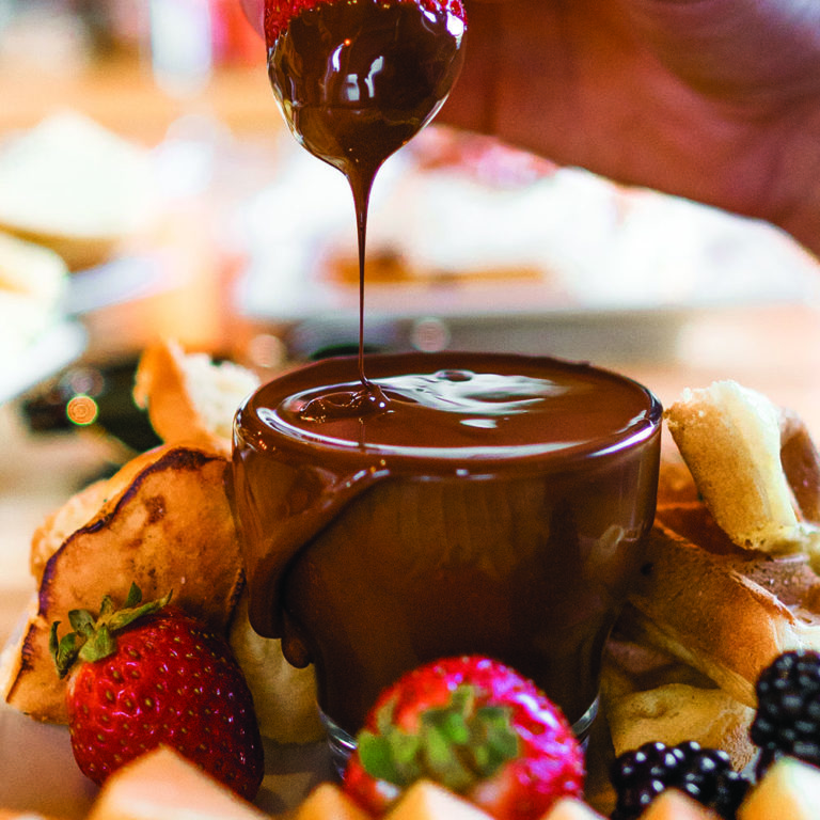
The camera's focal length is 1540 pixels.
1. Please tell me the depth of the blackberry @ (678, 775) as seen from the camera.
approx. 0.244 metres
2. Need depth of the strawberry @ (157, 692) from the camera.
approx. 0.262 metres
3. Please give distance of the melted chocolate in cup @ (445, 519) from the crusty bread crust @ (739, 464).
approx. 0.061 metres
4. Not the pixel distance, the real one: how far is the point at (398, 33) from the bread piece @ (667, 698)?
approx. 0.127 metres
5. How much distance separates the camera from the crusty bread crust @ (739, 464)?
approx. 0.274 metres
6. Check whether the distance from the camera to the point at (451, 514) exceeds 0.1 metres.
yes
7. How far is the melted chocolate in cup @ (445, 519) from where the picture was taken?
approx. 0.245 metres
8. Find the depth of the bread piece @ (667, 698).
approx. 0.279 metres
